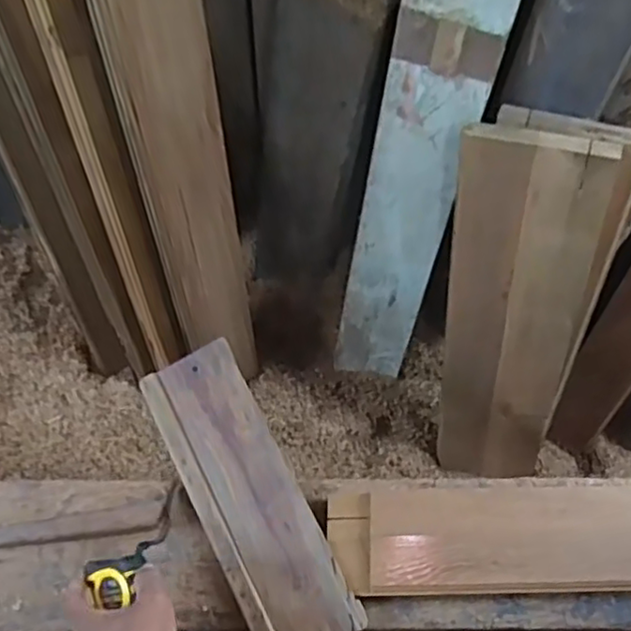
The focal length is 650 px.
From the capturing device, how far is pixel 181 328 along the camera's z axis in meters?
1.127

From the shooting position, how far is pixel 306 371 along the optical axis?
1.295m

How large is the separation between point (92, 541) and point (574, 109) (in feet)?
2.558

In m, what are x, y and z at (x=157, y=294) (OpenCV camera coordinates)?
(-0.235, -0.016, 1.093)

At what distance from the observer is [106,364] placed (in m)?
1.242

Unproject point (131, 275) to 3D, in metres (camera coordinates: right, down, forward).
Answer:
(-0.265, -0.044, 1.073)

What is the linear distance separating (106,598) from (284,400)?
60.4 centimetres

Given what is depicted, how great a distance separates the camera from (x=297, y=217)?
113.1 cm

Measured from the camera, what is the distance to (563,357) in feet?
3.204

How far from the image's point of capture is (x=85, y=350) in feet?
4.075

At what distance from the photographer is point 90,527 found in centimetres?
76.6

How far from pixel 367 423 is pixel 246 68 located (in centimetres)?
62.5

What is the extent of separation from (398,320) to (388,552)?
520mm

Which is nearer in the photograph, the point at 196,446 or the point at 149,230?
the point at 196,446

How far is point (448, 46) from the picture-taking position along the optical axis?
814 mm

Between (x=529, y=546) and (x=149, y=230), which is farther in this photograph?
(x=149, y=230)

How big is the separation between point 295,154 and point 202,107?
168mm

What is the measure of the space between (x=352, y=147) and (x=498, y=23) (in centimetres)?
27.3

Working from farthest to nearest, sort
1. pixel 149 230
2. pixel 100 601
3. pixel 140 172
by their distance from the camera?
pixel 149 230
pixel 140 172
pixel 100 601

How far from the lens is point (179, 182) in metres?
0.930

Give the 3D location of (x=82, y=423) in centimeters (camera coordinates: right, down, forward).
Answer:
(-39.6, 20.2, 119.4)

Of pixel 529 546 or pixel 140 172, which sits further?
pixel 140 172

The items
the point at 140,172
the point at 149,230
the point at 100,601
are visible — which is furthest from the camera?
the point at 149,230
